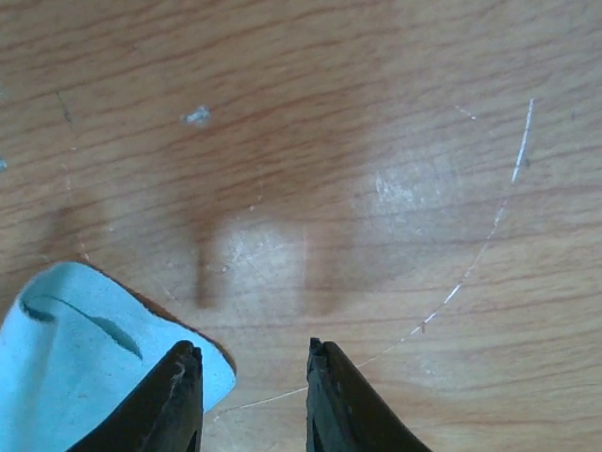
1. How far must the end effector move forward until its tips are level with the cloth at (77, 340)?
0.3 inches
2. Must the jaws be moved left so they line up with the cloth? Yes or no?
Yes
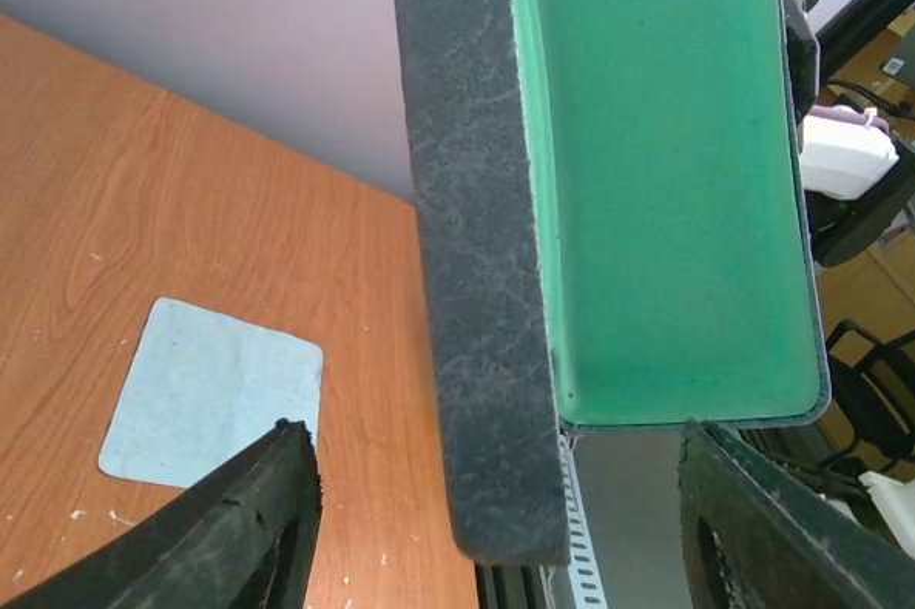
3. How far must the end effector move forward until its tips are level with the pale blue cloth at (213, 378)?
10.8 inches
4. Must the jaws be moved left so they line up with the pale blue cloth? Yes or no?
Yes
